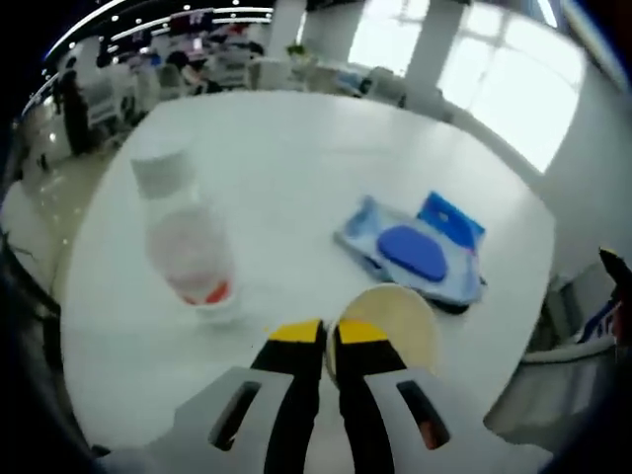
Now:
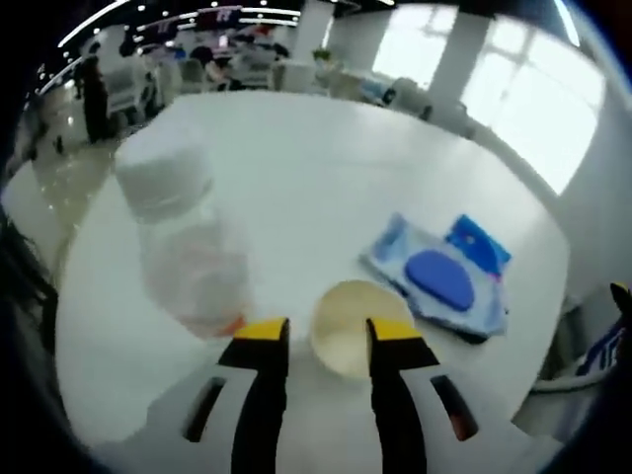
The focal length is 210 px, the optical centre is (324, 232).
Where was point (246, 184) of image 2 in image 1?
[228, 180]
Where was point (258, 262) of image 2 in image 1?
[242, 247]
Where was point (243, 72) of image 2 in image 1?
[219, 73]
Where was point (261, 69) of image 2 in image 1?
[237, 68]
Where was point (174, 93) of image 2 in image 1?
[153, 99]
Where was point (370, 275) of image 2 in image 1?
[343, 250]
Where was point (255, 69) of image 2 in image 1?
[231, 69]
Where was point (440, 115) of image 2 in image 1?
[418, 100]
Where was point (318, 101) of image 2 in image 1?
[294, 96]
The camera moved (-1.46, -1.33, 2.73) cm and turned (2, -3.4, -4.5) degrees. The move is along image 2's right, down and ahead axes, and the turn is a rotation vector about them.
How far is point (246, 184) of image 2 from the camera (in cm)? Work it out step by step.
Match in image 1: (228, 180)
Lens distortion: too large to triangulate
Depth by eye ≈ 30.1 cm
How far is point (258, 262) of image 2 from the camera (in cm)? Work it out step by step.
Match in image 1: (242, 247)
Lens distortion: small
Corrected for the turn = (242, 247) rotated by (-2, 3.4, 4.5) degrees = (255, 248)
Disparity in y = 248 − 262 = -14 px
Pixels from centre = 248 − 232 = 16 px
Depth = (focal length × move down − pixels from centre × move ahead) ÷ disparity = (210 × (-1.33) − 16 × 2.73) ÷ (-14) = (-279.3 − 43.68) ÷ (-14) = -322.98 ÷ (-14) = 23.1 cm
